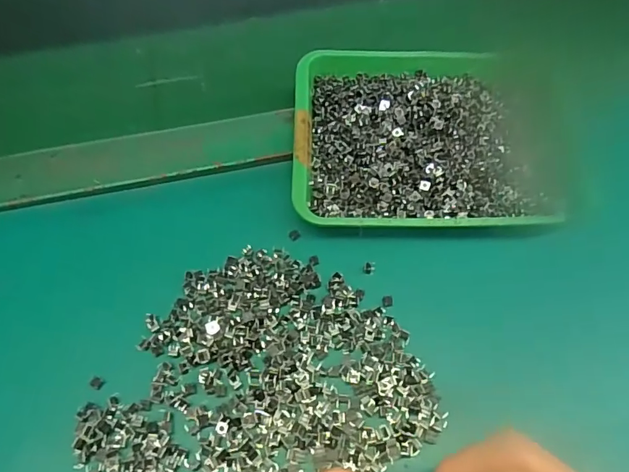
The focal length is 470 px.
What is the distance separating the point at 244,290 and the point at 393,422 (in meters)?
0.12

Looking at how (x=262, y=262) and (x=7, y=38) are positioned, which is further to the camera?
(x=7, y=38)

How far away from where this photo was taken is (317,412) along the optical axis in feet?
0.90

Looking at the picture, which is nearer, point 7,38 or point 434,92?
point 434,92

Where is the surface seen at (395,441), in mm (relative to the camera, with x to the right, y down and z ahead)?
(46, 116, 266)

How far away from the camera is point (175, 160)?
375mm

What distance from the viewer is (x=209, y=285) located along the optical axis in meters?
0.32

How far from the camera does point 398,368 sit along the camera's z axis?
28.8 cm

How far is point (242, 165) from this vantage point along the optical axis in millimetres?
380

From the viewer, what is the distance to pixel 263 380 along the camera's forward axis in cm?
28.6

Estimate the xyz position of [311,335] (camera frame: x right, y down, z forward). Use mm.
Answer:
(-2, 64, 301)

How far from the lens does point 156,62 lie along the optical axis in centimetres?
46.0

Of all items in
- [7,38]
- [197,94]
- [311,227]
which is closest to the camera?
[311,227]

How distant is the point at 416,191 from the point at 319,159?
8.0 centimetres

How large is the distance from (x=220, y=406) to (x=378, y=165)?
0.648ft

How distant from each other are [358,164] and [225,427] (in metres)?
0.20

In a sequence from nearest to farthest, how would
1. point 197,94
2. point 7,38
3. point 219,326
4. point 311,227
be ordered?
point 219,326, point 311,227, point 197,94, point 7,38

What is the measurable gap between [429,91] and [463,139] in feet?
0.17

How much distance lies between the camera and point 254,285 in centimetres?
32.0

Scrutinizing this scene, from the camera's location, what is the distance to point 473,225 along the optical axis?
1.071 ft

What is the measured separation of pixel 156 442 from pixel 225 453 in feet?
0.13

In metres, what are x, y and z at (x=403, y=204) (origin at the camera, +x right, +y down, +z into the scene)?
(0.064, -0.022, 0.339)

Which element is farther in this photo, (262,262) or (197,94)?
(197,94)
